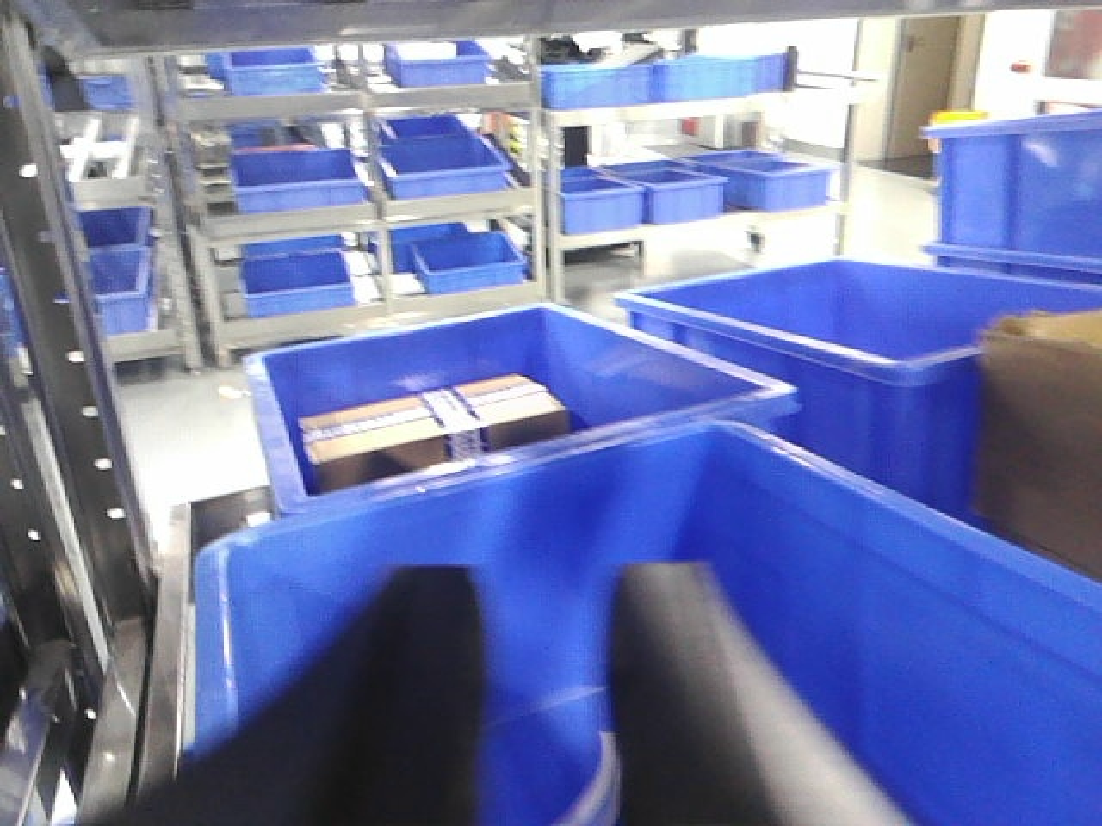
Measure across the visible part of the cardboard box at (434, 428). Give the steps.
Physical size ≈ 24.2 cm
Endpoints: (306, 456), (559, 402)
Size in the image = sqrt((559 - 306)^2 + (456 - 402)^2) = 259 px
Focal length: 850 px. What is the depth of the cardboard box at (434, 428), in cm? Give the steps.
Depth = focal length * physical size / size in the image = 850 * 24.2 / 259 = 79.4 cm
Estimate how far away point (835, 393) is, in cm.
65.0
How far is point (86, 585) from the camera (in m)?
0.720
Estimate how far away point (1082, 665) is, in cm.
30.3
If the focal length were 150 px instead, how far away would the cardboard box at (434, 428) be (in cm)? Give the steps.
Depth = focal length * physical size / size in the image = 150 * 24.2 / 259 = 14.0 cm
